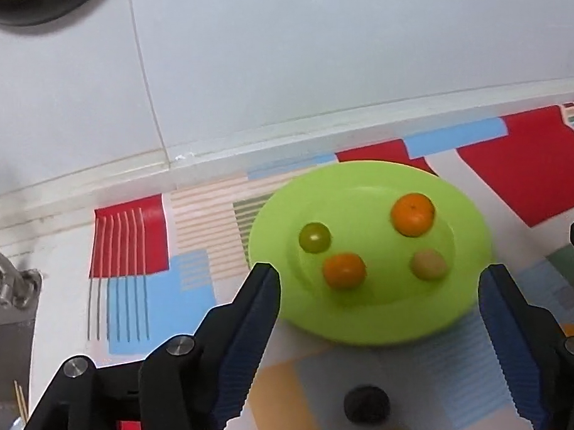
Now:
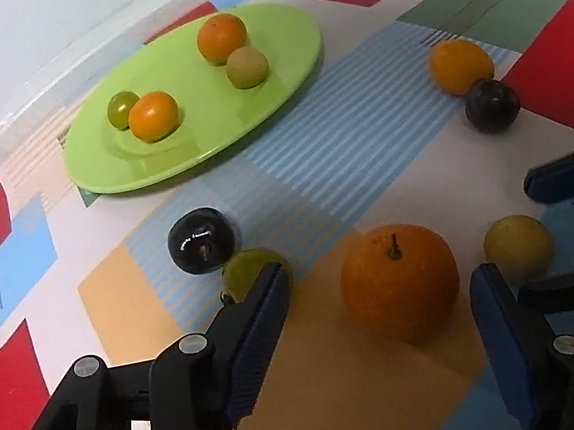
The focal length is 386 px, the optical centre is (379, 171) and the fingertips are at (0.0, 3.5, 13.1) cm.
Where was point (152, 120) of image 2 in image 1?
[344, 277]
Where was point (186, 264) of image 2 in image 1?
[355, 419]
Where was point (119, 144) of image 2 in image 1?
[302, 267]
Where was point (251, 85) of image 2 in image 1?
[427, 279]
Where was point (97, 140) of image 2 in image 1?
[280, 247]
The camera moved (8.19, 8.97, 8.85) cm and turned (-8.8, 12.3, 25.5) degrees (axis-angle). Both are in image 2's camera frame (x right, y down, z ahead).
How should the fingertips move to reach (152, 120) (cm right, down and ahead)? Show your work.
Match in image 1: (344, 277)
Lens distortion: too large to triangulate
Estimated depth ≈ 21.0 cm
Right of the camera ≈ -14.2 cm
Down from the camera ≈ -3.2 cm
From the fingertips = (right, down, depth) - fingertips = (-14.2, -3.2, 21.0) - (0.0, 3.5, 13.1) = (-14.2, -6.7, 7.9) cm
If I closed now, would that point be between the fingertips? no
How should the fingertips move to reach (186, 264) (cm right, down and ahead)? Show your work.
Match in image 1: (355, 419)
Lens distortion: too large to triangulate
Estimated depth ≈ 14.5 cm
Right of the camera ≈ -8.1 cm
Down from the camera ≈ 3.9 cm
From the fingertips = (right, down, depth) - fingertips = (-8.1, 3.9, 14.5) - (0.0, 3.5, 13.1) = (-8.1, 0.4, 1.4) cm
If I closed now, would that point be between the fingertips? no
